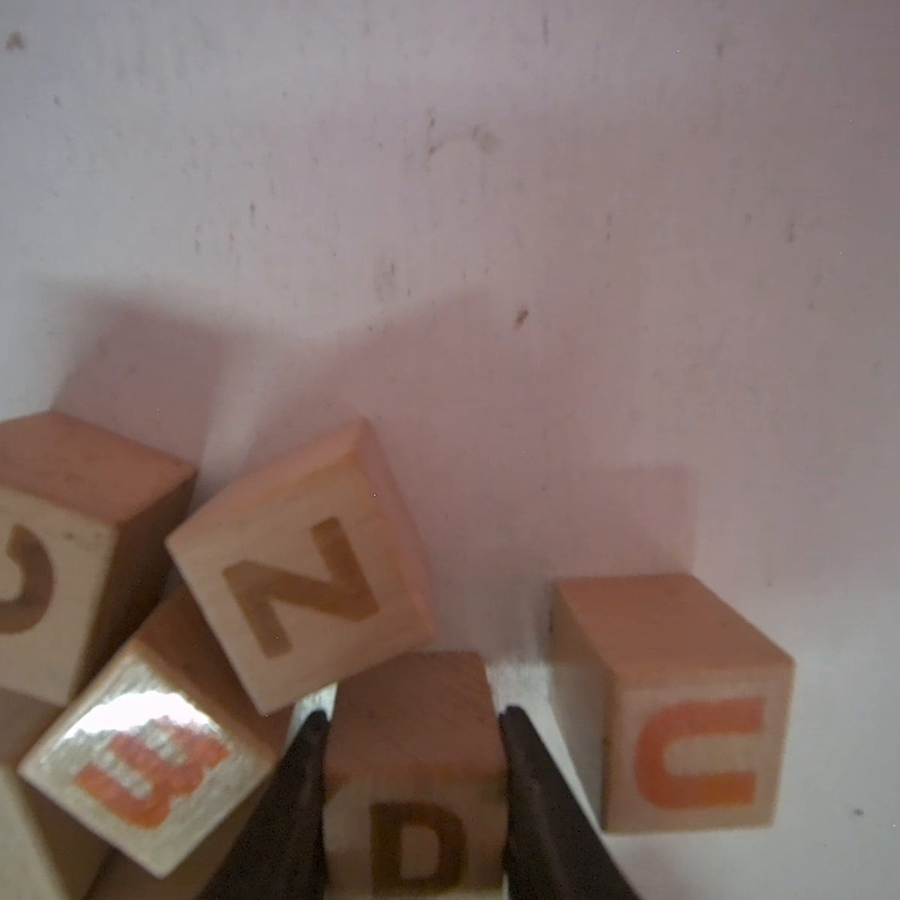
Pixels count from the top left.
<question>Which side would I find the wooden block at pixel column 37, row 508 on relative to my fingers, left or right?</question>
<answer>Left</answer>
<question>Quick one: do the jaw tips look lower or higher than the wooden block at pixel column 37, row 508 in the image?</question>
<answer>Lower</answer>
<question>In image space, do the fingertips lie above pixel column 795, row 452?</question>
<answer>No</answer>
